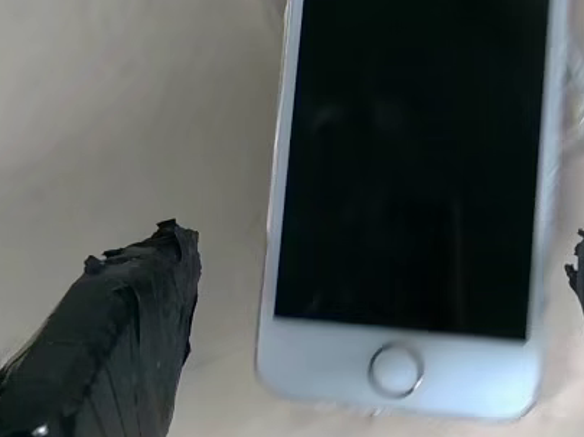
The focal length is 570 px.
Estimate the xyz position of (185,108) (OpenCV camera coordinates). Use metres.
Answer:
(-0.027, -0.028, 0.144)

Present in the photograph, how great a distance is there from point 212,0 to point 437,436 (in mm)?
119

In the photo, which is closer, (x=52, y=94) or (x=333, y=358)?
(x=333, y=358)

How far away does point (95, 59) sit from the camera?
0.496 feet

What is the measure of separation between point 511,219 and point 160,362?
70 millimetres

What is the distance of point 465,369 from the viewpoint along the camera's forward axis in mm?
109

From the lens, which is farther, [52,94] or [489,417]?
[52,94]

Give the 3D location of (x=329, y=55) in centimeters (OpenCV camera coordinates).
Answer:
(0.8, -3.3, 11.5)

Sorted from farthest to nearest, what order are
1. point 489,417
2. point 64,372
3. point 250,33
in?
1. point 250,33
2. point 489,417
3. point 64,372

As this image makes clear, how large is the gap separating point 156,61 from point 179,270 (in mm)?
75

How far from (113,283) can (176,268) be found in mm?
16

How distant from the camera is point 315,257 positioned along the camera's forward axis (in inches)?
4.49

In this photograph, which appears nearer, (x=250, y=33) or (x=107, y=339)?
(x=107, y=339)

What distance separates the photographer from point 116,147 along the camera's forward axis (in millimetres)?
148

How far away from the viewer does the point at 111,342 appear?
0.217ft

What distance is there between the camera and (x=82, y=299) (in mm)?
72

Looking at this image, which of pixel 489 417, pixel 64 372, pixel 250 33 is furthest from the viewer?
pixel 250 33

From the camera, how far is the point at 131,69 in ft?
0.49

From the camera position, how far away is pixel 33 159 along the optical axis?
153 millimetres

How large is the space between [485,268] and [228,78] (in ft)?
0.25

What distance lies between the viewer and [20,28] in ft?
0.50

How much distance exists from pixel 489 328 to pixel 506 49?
56mm

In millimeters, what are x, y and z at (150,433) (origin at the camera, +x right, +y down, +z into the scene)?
(-19, 30, 80)
